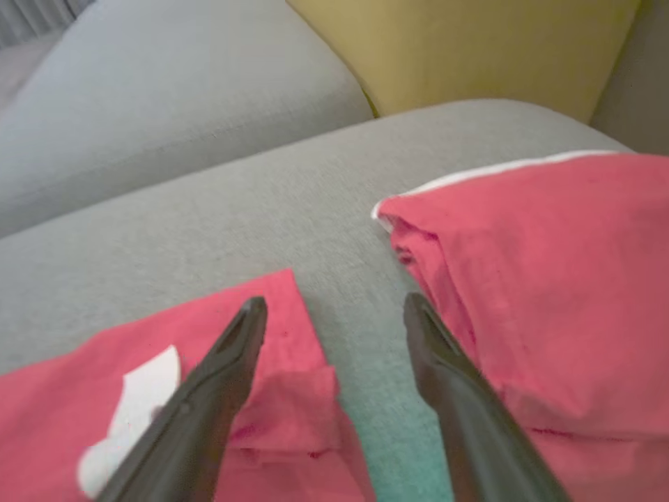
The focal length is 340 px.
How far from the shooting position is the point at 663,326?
108 millimetres

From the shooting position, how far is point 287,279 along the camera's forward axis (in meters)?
0.170

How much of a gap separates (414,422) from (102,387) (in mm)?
126

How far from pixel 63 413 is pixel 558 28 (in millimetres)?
519

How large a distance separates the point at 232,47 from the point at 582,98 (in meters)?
0.477

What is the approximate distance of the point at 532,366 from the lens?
109mm

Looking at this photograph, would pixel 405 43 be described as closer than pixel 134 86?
Yes

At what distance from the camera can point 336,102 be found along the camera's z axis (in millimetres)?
433

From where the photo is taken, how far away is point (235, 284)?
181 millimetres

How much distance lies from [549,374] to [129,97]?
513 mm

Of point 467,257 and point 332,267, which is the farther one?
point 332,267

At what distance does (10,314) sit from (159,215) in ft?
0.338

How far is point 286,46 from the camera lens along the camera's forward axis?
49.7cm

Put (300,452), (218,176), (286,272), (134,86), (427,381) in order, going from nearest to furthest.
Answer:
1. (427,381)
2. (300,452)
3. (286,272)
4. (218,176)
5. (134,86)

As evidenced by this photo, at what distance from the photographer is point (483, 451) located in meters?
0.060

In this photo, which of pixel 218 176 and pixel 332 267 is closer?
pixel 332 267

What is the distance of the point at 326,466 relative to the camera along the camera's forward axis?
0.106 m

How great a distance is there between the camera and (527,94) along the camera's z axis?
41.9cm

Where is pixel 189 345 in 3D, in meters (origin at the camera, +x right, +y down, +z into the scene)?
(-0.062, 0.040, 0.143)

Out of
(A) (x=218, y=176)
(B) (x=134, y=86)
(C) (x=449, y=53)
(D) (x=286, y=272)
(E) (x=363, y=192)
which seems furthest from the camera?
(B) (x=134, y=86)

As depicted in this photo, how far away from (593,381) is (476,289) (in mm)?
44

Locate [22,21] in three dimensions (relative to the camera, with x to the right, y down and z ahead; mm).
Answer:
(-2225, -1646, 2417)

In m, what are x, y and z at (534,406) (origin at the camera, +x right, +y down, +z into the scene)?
(0.062, 0.048, 0.102)
